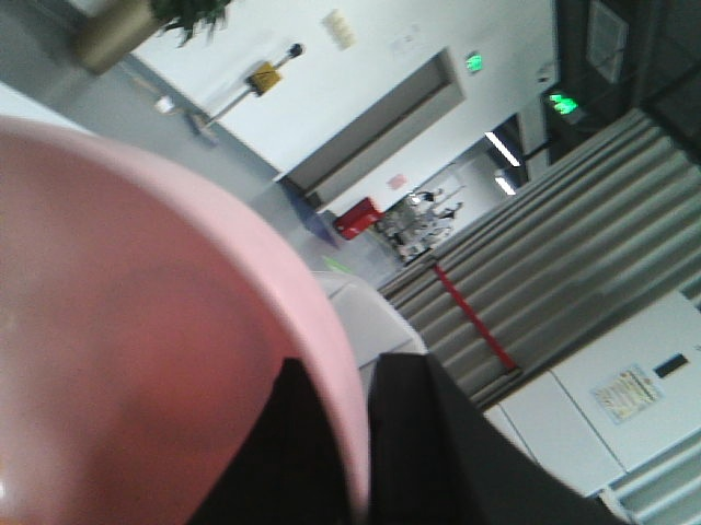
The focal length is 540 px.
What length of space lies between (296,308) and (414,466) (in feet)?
0.100

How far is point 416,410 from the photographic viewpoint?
9.7cm

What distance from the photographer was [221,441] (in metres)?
0.147

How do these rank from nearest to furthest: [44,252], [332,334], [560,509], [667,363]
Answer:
[560,509] → [332,334] → [44,252] → [667,363]

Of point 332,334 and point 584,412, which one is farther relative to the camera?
point 584,412

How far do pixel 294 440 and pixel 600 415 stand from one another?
299.4 cm

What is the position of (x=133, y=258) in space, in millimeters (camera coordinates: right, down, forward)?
(-55, 2, 140)

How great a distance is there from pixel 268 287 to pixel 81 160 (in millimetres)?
56

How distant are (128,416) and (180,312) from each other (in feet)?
0.111

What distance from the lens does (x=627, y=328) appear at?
275.8 cm

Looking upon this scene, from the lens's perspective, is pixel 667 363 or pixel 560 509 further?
pixel 667 363

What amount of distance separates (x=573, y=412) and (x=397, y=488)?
2.993m

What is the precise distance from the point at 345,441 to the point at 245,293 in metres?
0.062

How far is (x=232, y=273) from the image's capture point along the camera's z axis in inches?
5.33

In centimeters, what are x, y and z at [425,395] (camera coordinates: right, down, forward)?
(1.5, 2.8, 10.2)

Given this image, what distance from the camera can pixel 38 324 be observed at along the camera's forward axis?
0.145 meters

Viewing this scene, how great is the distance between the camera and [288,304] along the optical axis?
0.087 meters

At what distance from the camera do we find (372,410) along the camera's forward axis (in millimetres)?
98

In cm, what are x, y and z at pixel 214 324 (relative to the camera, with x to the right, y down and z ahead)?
(-3.6, 2.0, 14.5)

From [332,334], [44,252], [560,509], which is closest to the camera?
[560,509]

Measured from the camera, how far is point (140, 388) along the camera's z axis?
0.152 m

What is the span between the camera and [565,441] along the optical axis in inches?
106.74
